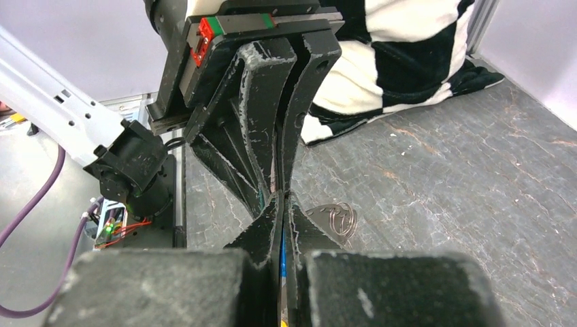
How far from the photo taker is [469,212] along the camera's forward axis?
1.422 ft

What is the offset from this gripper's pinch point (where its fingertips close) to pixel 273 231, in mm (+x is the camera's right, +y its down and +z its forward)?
(-3, 4, -56)

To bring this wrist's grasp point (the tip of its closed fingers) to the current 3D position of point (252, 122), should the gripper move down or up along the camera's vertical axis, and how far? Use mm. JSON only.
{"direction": "up", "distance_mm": 36}

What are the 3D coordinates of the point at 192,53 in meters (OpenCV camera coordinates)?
(-0.037, -0.044, 0.116)

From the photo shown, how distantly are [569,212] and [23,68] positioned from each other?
0.709 m

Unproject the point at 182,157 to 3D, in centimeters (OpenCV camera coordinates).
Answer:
(-18.9, -1.3, 52.9)

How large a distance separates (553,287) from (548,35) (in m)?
0.489

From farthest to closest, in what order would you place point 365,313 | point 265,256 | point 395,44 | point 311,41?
point 395,44, point 311,41, point 265,256, point 365,313

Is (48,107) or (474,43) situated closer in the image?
(48,107)

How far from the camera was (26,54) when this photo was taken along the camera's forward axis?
0.299 metres

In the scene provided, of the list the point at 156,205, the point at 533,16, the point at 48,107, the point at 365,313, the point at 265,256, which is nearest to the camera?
the point at 365,313

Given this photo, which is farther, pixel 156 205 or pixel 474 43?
pixel 474 43

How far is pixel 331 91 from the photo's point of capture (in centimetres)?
52.6

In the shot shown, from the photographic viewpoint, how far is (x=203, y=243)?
1.385ft

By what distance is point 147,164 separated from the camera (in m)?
0.369

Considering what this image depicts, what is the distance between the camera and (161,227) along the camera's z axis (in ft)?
1.410

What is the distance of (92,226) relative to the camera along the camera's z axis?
446mm

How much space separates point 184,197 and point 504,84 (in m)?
0.688

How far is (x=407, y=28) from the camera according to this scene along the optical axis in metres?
0.442

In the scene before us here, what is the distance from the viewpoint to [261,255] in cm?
7.2

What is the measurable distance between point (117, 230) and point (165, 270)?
18.43 inches

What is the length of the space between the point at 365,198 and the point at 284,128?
0.340 meters

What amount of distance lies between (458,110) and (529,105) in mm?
141

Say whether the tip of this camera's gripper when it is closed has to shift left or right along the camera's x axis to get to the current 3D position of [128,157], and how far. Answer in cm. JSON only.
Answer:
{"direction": "left", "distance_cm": 18.8}

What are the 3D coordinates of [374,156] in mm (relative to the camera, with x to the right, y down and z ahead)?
(152, -14, 511)

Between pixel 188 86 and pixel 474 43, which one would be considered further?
pixel 474 43

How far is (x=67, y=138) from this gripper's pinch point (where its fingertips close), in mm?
297
